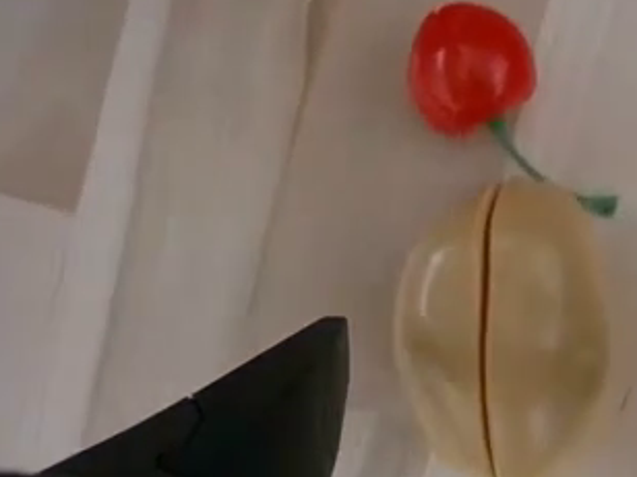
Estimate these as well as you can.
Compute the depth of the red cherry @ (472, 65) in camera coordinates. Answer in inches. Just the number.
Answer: 4.9
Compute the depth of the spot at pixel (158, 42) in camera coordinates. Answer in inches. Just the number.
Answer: 6.4
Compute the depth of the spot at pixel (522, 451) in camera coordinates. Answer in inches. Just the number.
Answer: 4.1
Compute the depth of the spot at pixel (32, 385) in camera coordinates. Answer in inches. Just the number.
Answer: 6.6
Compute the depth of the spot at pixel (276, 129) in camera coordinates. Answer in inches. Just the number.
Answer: 6.1
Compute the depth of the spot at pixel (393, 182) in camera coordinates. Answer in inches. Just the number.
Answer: 5.8
